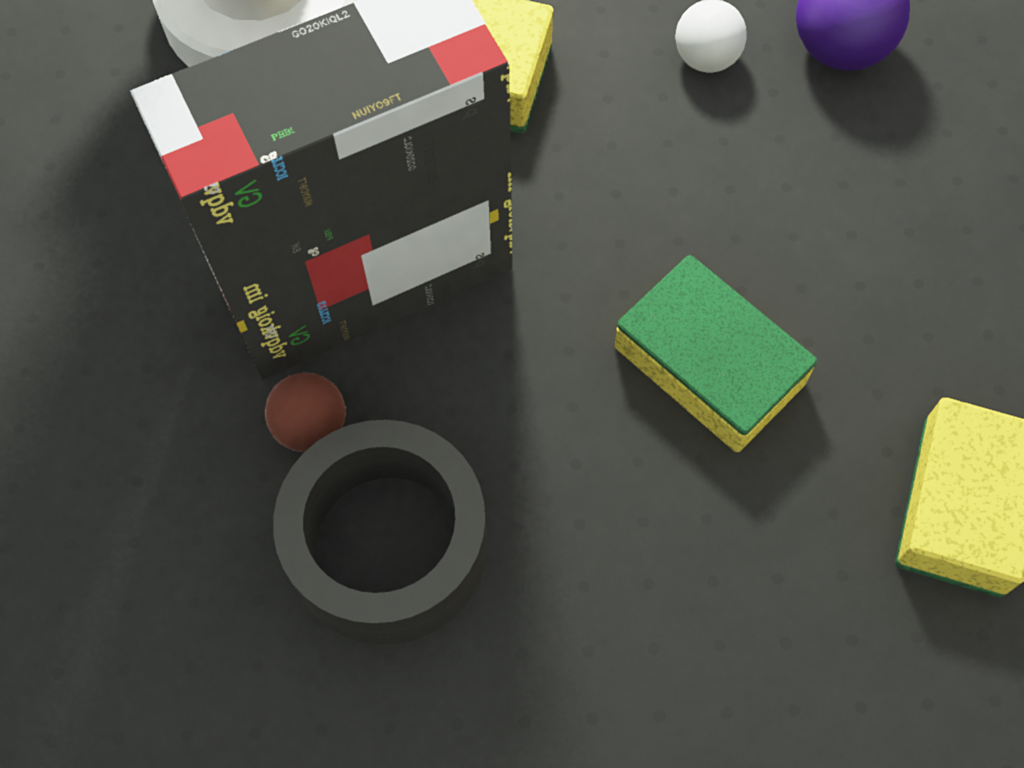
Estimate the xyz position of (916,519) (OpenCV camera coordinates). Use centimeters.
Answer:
(20.6, 6.9, 67.3)

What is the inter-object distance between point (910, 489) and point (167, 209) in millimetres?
455

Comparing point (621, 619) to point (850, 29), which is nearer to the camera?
point (621, 619)

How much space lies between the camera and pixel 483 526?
2.148ft

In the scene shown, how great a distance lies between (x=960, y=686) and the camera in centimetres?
67.0

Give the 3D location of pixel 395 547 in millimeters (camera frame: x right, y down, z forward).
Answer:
(-62, 87, 701)

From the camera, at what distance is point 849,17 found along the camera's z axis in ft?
2.51

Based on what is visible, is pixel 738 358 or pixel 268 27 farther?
pixel 268 27

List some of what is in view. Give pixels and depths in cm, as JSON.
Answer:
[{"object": "ball", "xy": [304, 410], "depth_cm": 68.7}]

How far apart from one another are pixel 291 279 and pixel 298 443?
0.09 meters

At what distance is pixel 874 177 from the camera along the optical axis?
31.08 inches

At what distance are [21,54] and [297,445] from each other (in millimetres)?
336

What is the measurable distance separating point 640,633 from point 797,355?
17.1 centimetres

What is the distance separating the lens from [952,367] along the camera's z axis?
0.74 m

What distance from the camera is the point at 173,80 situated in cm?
58.6

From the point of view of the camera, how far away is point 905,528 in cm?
69.2

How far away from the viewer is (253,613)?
2.254 ft

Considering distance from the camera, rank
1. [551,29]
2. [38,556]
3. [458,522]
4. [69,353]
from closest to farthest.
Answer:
[458,522], [38,556], [69,353], [551,29]
